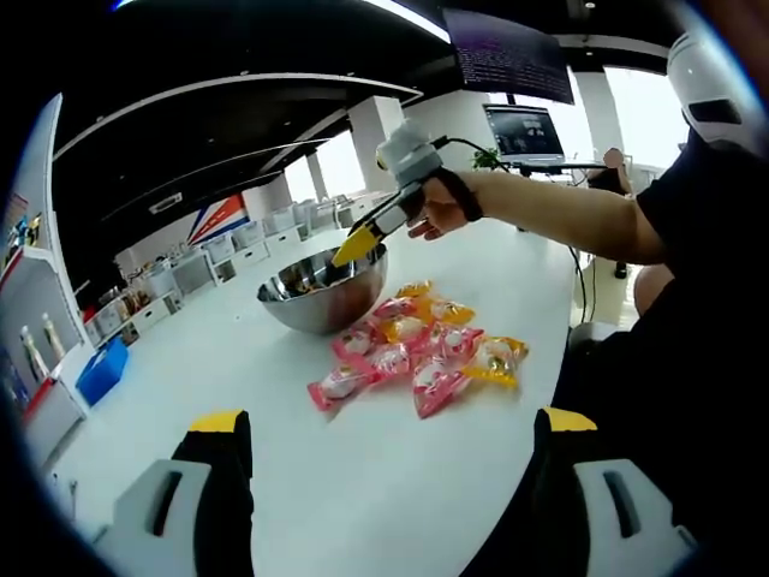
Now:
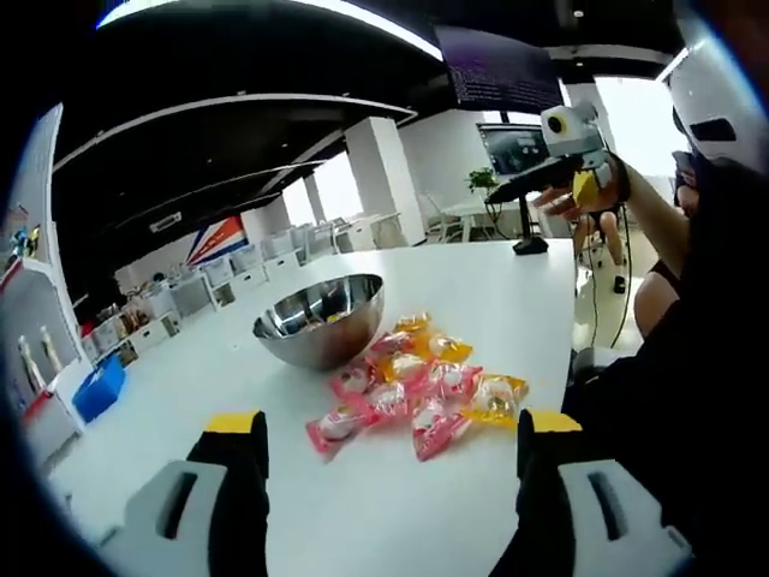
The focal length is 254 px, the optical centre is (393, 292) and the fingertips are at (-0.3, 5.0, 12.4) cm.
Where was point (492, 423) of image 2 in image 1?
[492, 380]
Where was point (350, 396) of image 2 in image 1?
[352, 357]
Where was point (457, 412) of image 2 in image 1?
[457, 370]
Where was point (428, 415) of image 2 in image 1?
[429, 372]
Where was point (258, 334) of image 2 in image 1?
[263, 299]
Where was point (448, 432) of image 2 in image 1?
[449, 389]
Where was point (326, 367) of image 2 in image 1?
[328, 330]
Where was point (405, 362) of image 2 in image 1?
[407, 324]
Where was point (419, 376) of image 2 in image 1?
[421, 337]
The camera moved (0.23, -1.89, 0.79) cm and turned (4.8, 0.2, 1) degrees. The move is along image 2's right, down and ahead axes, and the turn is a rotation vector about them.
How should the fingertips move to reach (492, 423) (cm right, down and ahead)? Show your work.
In image 1: (492, 380)
Lens distortion: too large to triangulate
Estimated depth: about 17.7 cm
Right of the camera: about 8.1 cm
Down from the camera: about 10.7 cm
Offset = (right, down, depth) - fingertips = (8.1, 10.7, 17.7) - (-0.3, 5.0, 12.4) = (8.4, 5.7, 5.3) cm
Would the fingertips close on that exact spot? no
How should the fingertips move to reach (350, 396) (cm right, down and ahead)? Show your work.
In image 1: (352, 357)
Lens distortion: too large to triangulate
Estimated depth: about 25.9 cm
Right of the camera: about -4.7 cm
Down from the camera: about 11.3 cm
Offset = (right, down, depth) - fingertips = (-4.7, 11.3, 25.9) - (-0.3, 5.0, 12.4) = (-4.4, 6.3, 13.5) cm
Would the fingertips close on that exact spot? no
